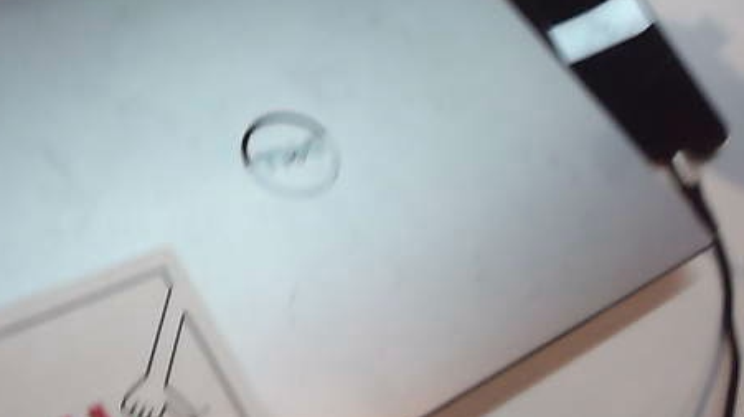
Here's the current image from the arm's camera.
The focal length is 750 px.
please estimate depth for the laptop
Measure in cm. Number only.
Answer:
31.3
Would the Dell logo make it through a 8 centimetres-wide passage?
Answer:
Yep
